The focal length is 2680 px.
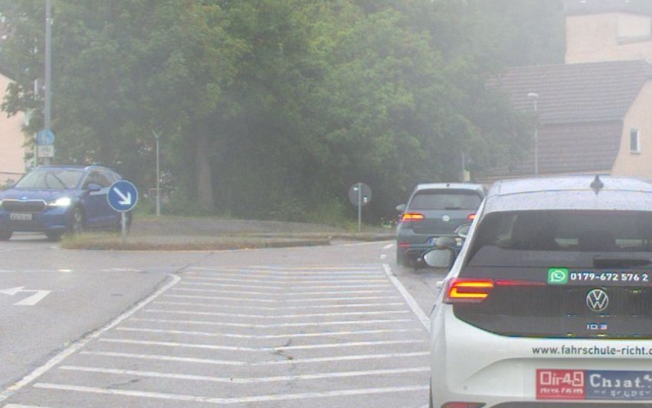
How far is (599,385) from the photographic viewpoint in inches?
519

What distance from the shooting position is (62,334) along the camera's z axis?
25.3m

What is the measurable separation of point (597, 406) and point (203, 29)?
2242 inches

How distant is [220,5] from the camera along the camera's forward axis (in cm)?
6995

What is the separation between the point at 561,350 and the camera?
13130 mm

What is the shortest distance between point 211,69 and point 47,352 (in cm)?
4714

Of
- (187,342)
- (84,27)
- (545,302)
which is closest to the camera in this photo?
(545,302)

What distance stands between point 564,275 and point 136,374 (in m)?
7.55

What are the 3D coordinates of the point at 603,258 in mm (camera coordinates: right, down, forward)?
(1375, 269, 13247)

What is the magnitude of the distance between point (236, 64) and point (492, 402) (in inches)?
2286

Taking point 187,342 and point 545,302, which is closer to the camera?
point 545,302

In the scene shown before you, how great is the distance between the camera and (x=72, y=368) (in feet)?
69.6

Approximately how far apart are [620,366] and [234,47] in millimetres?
59157

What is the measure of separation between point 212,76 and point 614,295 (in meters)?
58.4

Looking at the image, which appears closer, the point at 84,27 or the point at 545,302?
the point at 545,302

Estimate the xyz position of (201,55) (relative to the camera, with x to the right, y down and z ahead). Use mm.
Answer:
(-3196, -3810, 69164)

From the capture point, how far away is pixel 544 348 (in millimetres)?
13158

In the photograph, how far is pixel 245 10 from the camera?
8005 cm

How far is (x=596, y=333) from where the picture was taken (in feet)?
43.2

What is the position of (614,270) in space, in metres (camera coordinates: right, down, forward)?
(1.43, 0.33, 13.23)

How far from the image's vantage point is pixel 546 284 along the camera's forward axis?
522 inches

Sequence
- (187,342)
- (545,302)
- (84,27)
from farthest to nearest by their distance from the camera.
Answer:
(84,27), (187,342), (545,302)
